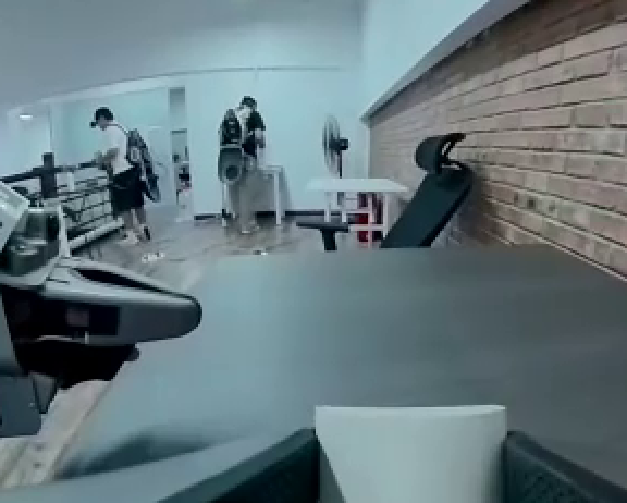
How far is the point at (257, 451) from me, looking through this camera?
234 millimetres
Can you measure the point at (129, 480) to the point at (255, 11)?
5334 millimetres
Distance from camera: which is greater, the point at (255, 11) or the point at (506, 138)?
the point at (255, 11)
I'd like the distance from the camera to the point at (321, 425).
92 millimetres
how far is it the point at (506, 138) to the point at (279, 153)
3977 millimetres
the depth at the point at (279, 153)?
4625 millimetres
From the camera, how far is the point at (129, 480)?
213 millimetres
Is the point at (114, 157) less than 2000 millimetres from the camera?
no
